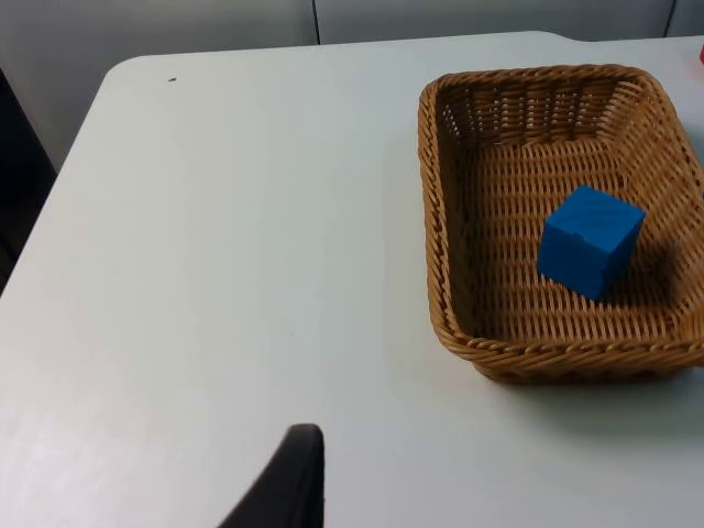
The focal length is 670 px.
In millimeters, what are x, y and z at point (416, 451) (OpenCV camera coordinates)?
(39, 114, 438)

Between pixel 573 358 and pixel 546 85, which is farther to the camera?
pixel 546 85

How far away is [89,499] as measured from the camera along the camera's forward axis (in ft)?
1.43

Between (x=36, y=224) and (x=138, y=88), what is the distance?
0.22 metres

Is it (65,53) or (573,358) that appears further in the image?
(65,53)

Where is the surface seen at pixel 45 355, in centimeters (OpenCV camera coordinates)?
(-23.6, 6.1, 51.8)

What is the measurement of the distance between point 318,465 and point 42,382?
465 millimetres

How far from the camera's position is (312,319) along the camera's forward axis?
518mm

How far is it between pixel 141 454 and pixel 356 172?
315mm

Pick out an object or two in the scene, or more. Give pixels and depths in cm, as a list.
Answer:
- basket [439,231]: 47.5 cm
- blue cube [591,240]: 45.9 cm

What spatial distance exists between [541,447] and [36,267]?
1.429 feet

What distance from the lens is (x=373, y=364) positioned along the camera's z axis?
19.12 inches

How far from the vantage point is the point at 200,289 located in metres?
0.55

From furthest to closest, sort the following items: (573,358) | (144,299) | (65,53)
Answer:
1. (65,53)
2. (144,299)
3. (573,358)

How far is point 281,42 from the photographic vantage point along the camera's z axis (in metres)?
0.86

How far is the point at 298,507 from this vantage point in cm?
8.5

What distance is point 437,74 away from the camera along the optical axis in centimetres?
73.0

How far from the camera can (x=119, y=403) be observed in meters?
0.48
